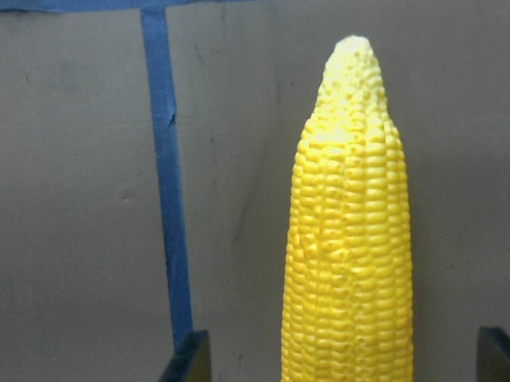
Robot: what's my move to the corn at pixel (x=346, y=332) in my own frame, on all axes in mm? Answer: Right 1 mm / up 8 mm / back 12 mm
